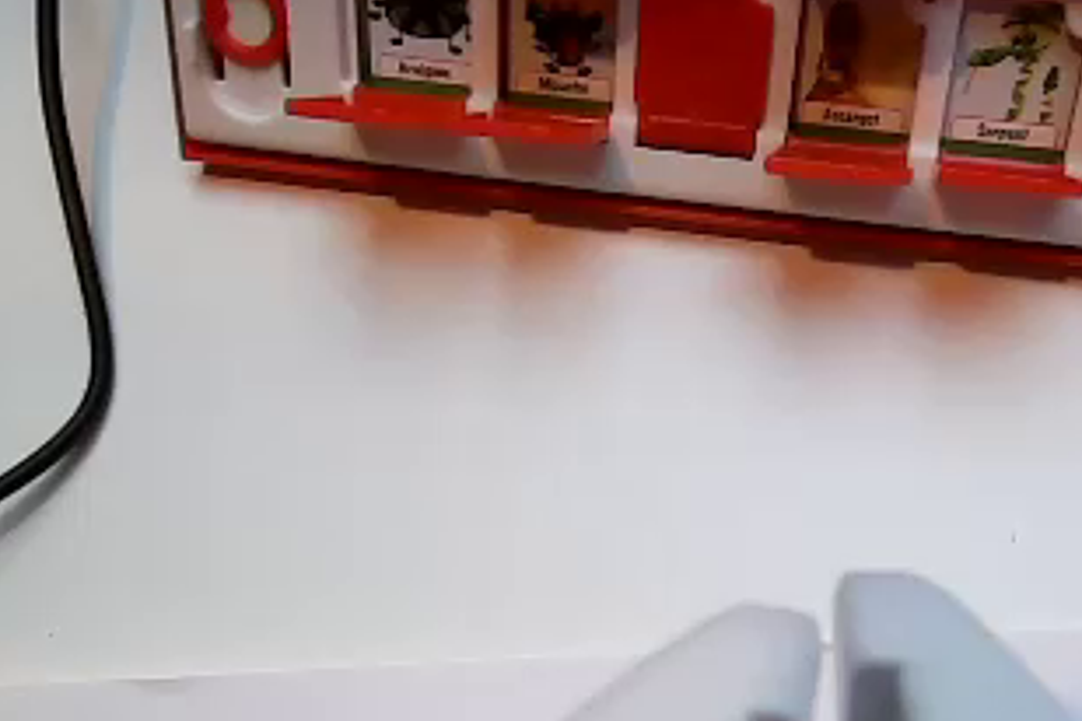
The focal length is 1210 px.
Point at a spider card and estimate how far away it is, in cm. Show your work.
Location: (414, 1)
Endpoints: (358, 17), (470, 17)
Size in the image = 470 − 358 = 112 px
Actual size ≈ 2.4 cm
Distance = focal length × actual size / size in the image = 1210 × 2.4 / 112 = 25.9 cm
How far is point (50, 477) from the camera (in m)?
0.257
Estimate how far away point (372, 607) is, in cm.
24.2
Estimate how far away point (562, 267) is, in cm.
26.8
